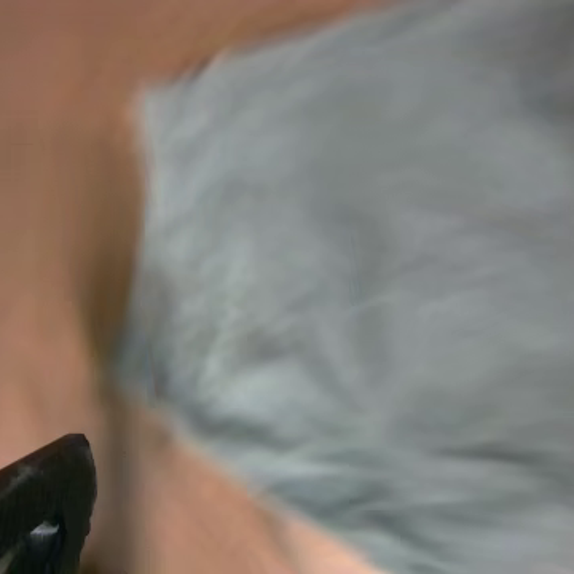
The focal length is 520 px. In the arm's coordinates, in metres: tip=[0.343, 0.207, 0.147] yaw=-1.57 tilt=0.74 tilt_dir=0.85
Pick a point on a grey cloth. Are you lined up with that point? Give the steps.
Grey cloth: pixel (496, 254)
Where the gripper would land if lowered vertically: (551, 375)
Offset right in the image ~ -0.024 m
Offset up in the image ~ 0.054 m
Image right, in the arm's axes = (cos(yaw), sin(yaw)) = (cos(-1.57), sin(-1.57)) = (0.001, -1.000)
Image up, in the arm's axes = (-sin(yaw), cos(yaw)) = (1.000, 0.001)
Move = offset right * image right + offset up * image up = -0.024 * (0.001, -1.000) + 0.054 * (1.000, 0.001) = (0.054, 0.024) m
New position = tip + move = (0.343, 0.207) + (0.054, 0.024) = (0.397, 0.231) m
Distance to move = sqrt(0.054**2 + 0.024**2) = 0.059 m
Lined up (within 0.02 m)? 0.059 >= 0.02, so no
